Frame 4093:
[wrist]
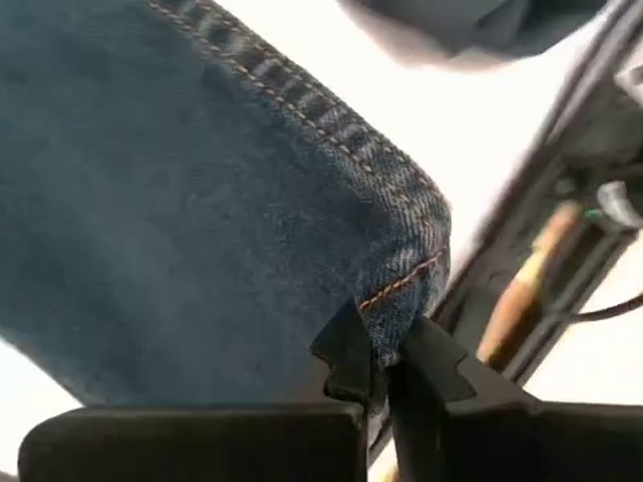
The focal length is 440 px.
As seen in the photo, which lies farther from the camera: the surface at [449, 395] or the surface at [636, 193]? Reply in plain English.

Of the surface at [449, 395] and the surface at [636, 193], the one farther from the camera is the surface at [636, 193].

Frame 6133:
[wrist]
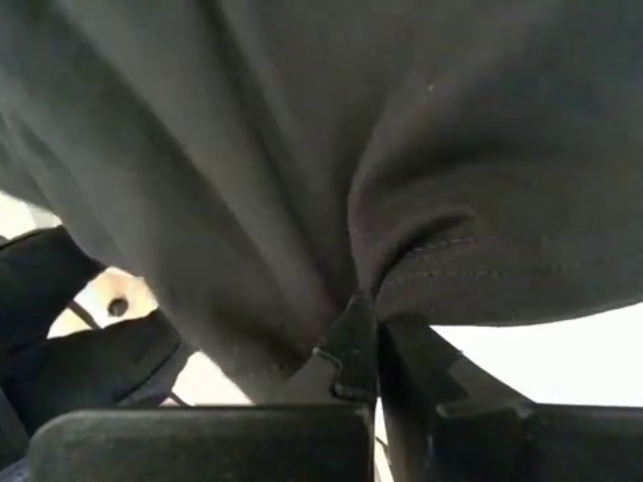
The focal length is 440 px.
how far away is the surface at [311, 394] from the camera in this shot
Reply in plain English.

The camera depth at the surface at [311, 394] is 61 mm.

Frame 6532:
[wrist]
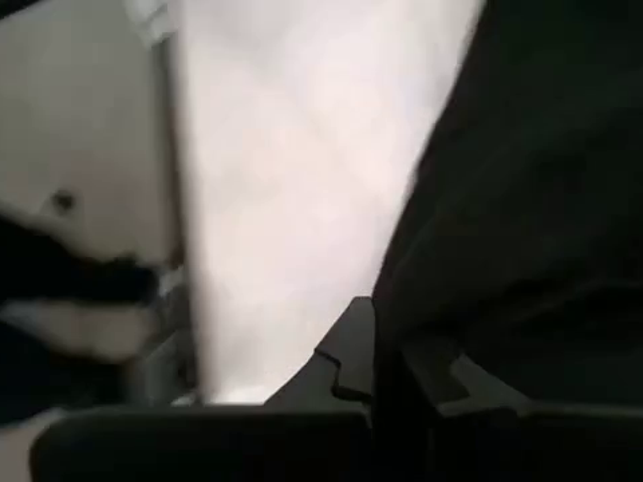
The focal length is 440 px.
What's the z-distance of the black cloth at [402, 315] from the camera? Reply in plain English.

The estimated depth of the black cloth at [402, 315] from the camera is 92 mm.

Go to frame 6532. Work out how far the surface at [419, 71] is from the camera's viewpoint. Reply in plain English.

In camera coordinates, the surface at [419, 71] has a depth of 342 mm.

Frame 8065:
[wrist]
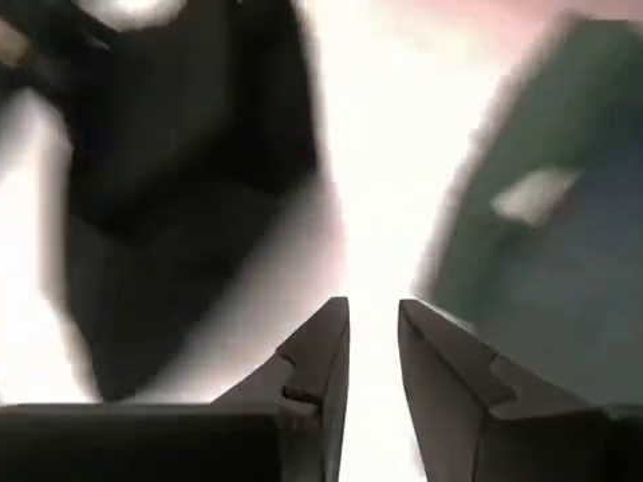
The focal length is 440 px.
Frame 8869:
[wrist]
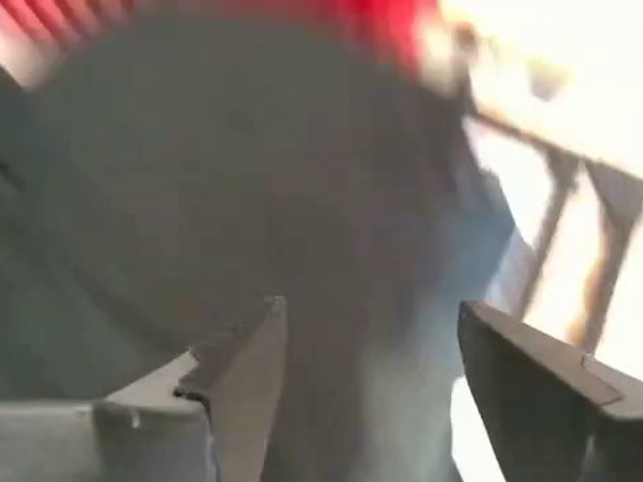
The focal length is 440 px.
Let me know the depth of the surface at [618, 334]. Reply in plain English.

The camera sees the surface at [618, 334] at a depth of 321 mm.

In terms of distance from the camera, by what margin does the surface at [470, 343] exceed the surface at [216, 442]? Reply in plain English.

The extra depth of the surface at [470, 343] over the surface at [216, 442] is 35 mm.

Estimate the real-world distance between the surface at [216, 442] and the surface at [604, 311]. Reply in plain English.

The 3D distance between the surface at [216, 442] and the surface at [604, 311] comes to 352 mm.

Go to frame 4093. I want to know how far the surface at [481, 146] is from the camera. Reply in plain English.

The camera sees the surface at [481, 146] at a depth of 258 mm.

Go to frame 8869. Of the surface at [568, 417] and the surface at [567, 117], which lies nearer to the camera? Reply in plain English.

When the surface at [568, 417] and the surface at [567, 117] are compared by distance to the camera, the closer is the surface at [568, 417].

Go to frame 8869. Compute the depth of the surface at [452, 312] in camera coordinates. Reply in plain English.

The surface at [452, 312] has a depth from the camera of 281 mm.

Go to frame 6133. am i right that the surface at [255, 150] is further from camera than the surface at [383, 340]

yes

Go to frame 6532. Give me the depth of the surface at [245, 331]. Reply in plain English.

The surface at [245, 331] appears at a camera distance of 351 mm.

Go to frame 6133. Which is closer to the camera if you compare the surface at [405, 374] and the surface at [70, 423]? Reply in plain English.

Of the surface at [70, 423] and the surface at [405, 374], the one nearer the lens is the surface at [70, 423].

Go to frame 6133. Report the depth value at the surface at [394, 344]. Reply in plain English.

The camera depth at the surface at [394, 344] is 79 mm.

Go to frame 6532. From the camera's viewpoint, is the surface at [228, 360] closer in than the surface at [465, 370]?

no

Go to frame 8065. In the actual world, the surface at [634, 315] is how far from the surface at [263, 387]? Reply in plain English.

The straight-line distance between the surface at [634, 315] and the surface at [263, 387] is 252 mm.

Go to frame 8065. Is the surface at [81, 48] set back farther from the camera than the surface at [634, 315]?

yes

